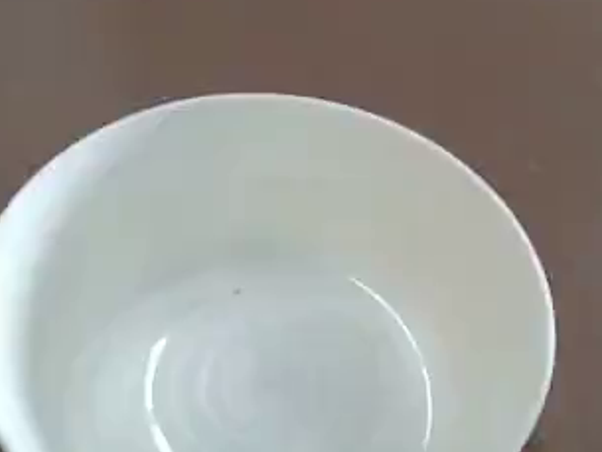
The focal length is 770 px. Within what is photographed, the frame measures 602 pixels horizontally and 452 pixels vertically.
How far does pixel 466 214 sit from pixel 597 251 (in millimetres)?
83

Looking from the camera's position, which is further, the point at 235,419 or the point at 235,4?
the point at 235,4

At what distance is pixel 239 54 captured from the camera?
0.915 feet

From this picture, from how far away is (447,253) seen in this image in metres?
0.172

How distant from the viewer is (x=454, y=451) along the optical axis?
152 millimetres

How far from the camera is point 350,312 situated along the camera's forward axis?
18.4cm

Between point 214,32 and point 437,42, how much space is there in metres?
0.084

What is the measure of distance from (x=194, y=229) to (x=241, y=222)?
1.2 centimetres

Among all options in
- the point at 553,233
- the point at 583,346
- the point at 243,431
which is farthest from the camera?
the point at 553,233

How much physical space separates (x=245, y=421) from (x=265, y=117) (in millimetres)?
69

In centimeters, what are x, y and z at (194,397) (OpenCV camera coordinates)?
(-2.4, 3.9, 17.3)

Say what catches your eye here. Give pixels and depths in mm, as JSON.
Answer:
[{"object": "white bowl", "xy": [257, 340], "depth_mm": 181}]

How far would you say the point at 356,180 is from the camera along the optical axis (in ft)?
0.591

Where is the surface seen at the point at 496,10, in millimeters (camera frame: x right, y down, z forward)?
(79, -87, 309)

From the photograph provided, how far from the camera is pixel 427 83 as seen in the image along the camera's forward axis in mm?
276

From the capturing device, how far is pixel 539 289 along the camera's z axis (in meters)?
0.152

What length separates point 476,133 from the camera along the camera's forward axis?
0.262 meters

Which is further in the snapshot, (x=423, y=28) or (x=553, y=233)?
(x=423, y=28)
